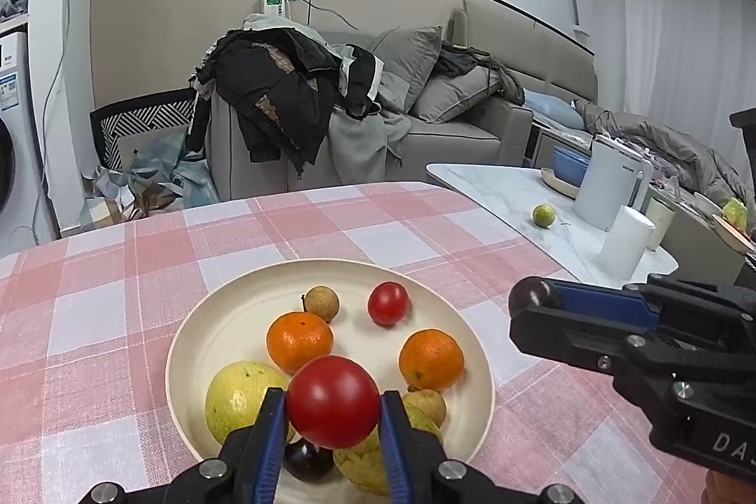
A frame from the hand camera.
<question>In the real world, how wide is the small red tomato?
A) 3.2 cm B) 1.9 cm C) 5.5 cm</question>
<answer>A</answer>
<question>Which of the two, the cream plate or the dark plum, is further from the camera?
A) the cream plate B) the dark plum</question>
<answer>A</answer>
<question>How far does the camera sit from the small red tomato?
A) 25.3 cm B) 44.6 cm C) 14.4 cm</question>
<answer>A</answer>
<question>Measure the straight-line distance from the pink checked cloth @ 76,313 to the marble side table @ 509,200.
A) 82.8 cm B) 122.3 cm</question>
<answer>A</answer>
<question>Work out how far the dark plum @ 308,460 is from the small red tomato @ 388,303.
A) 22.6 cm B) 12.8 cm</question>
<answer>B</answer>
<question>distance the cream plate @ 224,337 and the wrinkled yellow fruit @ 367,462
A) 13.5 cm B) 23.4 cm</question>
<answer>A</answer>
